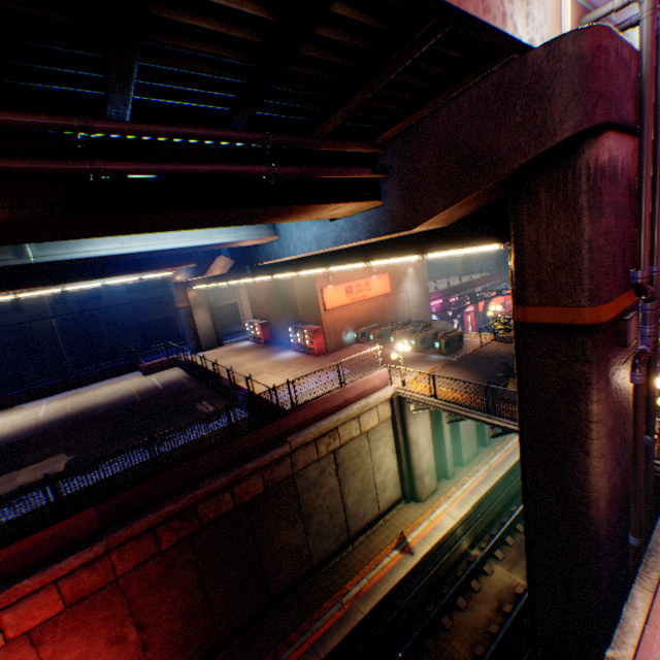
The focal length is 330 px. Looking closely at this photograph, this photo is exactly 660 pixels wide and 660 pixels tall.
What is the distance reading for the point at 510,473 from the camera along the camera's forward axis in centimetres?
1853

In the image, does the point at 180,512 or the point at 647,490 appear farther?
the point at 180,512

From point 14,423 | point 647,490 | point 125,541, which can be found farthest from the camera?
point 14,423

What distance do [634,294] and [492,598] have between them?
13056 mm

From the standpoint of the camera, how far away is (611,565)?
293 inches

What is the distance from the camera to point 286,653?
1128cm

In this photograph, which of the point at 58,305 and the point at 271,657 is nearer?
the point at 271,657

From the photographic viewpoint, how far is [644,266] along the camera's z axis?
623 cm

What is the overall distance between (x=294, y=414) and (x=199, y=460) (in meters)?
3.74

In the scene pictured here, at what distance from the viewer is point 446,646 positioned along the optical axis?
11.8 m

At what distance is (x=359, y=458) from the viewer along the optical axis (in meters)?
15.1

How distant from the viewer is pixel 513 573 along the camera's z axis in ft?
45.4

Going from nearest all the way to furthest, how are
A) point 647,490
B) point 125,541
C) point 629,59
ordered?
point 629,59
point 647,490
point 125,541

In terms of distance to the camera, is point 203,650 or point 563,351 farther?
point 203,650

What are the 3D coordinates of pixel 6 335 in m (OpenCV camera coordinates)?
(-31.14, 0.55, 31.78)

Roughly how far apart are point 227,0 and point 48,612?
538 inches

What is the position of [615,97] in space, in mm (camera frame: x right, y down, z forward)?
(4415, -3601, 5109)

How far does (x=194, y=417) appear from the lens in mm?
16609

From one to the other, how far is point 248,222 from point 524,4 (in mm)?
6047

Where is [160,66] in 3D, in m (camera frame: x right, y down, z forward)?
(-2.17, -3.38, 4.23)

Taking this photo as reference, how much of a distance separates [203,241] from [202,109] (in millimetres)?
5801

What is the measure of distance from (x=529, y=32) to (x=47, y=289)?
1054 inches

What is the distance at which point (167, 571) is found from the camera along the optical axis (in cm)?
1044
